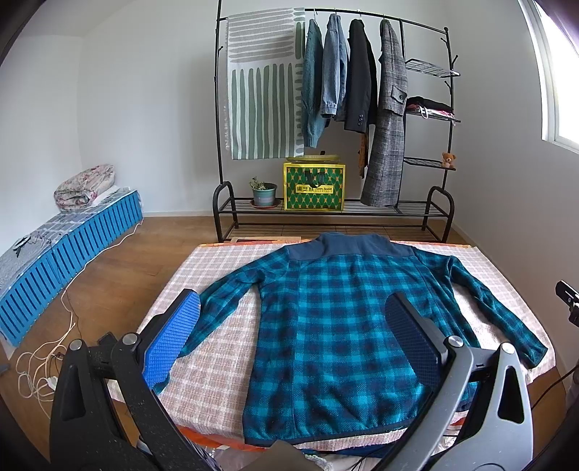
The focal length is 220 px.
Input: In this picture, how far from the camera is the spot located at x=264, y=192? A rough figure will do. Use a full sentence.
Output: Relative to the camera, the spot located at x=264, y=192 sits at a depth of 1.2 meters.
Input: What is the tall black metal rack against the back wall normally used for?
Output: hanging and storing clothes
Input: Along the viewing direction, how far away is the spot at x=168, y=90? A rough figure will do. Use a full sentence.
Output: The estimated depth of the spot at x=168, y=90 from the camera is 1.2 meters.
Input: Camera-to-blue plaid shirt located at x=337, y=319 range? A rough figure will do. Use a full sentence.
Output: The camera depth at the blue plaid shirt located at x=337, y=319 is 0.5 meters.
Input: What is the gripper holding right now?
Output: nothing
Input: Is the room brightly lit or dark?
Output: brightly lit
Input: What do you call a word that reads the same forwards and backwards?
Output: a palindrome
